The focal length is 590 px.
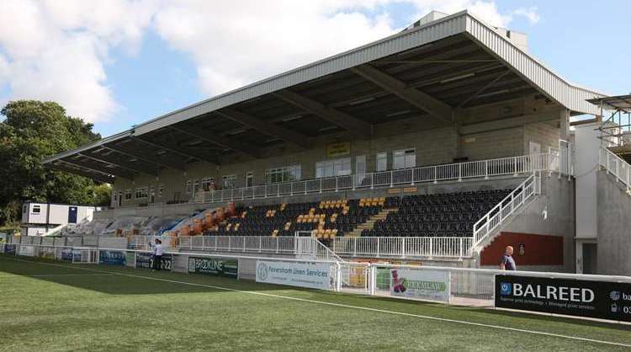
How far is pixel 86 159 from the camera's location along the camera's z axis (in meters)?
56.9

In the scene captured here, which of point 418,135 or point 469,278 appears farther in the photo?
point 418,135

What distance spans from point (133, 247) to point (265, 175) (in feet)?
39.6

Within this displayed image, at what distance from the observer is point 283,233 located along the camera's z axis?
31.6 meters

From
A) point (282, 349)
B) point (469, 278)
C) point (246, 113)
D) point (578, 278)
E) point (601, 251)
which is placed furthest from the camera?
point (246, 113)

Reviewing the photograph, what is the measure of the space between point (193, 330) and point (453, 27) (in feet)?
51.0

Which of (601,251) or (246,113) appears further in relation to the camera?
(246,113)

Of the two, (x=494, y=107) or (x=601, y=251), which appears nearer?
(x=601, y=251)

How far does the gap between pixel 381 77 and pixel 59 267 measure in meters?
18.0

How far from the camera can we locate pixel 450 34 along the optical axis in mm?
21391

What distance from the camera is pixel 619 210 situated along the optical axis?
73.5ft

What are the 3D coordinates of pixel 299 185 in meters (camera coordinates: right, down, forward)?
(-1.03, 0.61, 36.91)

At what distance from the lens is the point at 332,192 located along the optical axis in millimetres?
33938

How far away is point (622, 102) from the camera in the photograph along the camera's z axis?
79.7 ft

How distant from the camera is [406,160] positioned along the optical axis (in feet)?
110

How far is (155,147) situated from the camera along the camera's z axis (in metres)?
48.5

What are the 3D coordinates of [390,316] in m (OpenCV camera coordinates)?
(1.66, 3.09, 12.97)

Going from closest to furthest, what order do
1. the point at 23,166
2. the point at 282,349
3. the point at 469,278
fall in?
the point at 282,349 < the point at 469,278 < the point at 23,166

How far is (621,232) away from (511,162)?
539cm

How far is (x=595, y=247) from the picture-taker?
25.8 meters

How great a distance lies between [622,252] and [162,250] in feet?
68.7

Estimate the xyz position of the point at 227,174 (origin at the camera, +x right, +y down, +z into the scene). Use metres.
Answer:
(-7.23, -0.10, 48.41)

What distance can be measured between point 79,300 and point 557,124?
2286 centimetres
